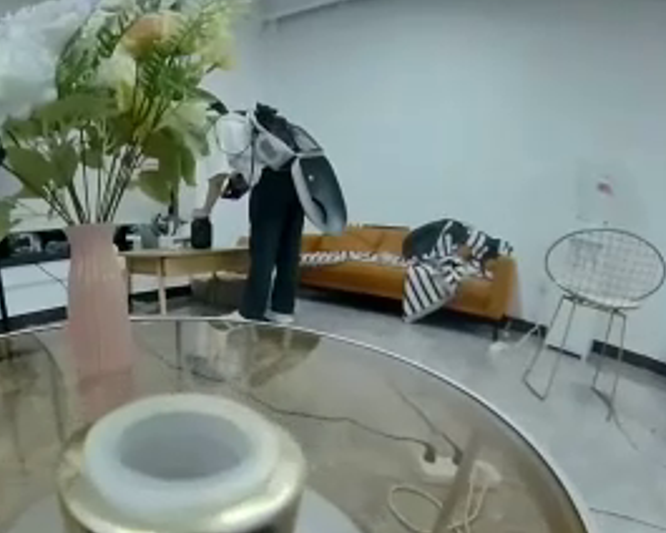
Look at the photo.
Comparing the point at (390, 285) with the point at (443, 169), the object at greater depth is the point at (443, 169).
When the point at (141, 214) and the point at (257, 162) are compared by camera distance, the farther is the point at (141, 214).
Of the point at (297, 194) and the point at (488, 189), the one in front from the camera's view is the point at (297, 194).
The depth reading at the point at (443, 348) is 2.2m.
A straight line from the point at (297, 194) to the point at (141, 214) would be 1.5m long.
